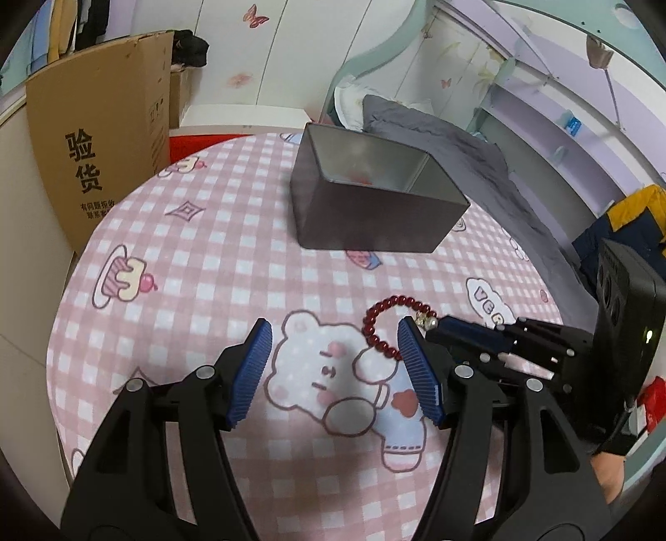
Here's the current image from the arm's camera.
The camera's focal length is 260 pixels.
Tell me how far into the scene the surface at (x=392, y=418) sits, measured from the camera.
13.6 centimeters
Farther one, the surface at (x=211, y=178) or the surface at (x=169, y=324)?
the surface at (x=211, y=178)
Which is farther away in this picture, the surface at (x=429, y=357) or the surface at (x=499, y=321)?
the surface at (x=499, y=321)
In three-dimensional space, how far apart are the surface at (x=211, y=178) and the surface at (x=429, y=357)?
23.3 centimeters
